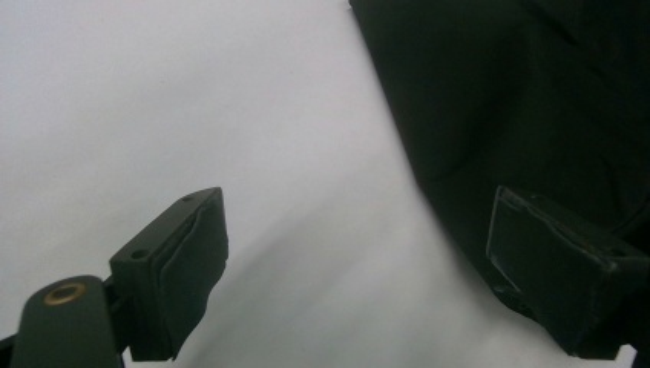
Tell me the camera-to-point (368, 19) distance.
19.6cm
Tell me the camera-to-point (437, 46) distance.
20.0cm
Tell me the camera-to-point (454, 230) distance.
15.3cm
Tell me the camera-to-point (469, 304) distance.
14.4cm
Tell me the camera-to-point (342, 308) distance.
13.3cm
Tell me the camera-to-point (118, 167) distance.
13.8cm
